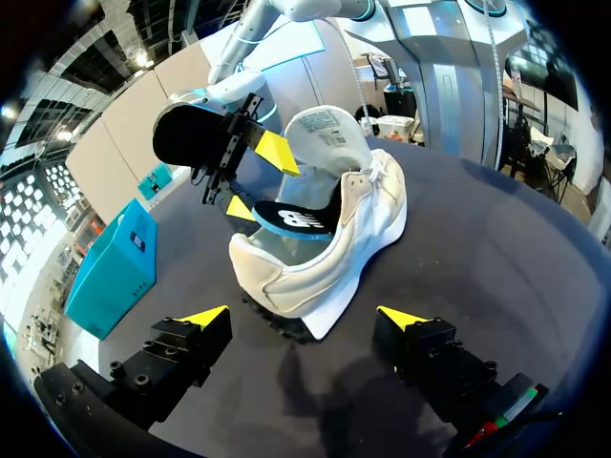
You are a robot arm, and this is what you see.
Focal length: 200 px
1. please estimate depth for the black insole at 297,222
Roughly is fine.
16cm.
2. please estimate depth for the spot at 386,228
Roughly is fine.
22cm.
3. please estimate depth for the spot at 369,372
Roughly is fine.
15cm.
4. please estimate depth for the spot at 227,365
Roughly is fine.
19cm.
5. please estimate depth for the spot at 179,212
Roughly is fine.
57cm.
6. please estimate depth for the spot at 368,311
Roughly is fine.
19cm.
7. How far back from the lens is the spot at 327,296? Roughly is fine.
17cm.
